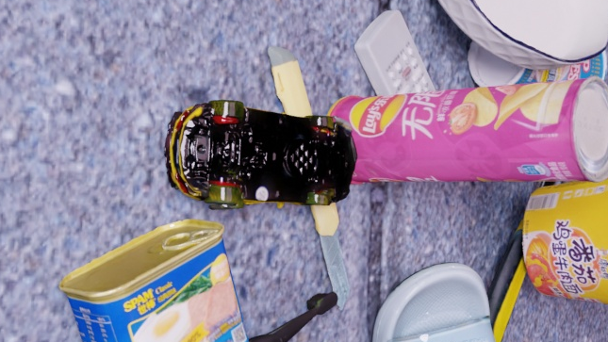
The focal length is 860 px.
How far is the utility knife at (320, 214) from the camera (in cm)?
65.4
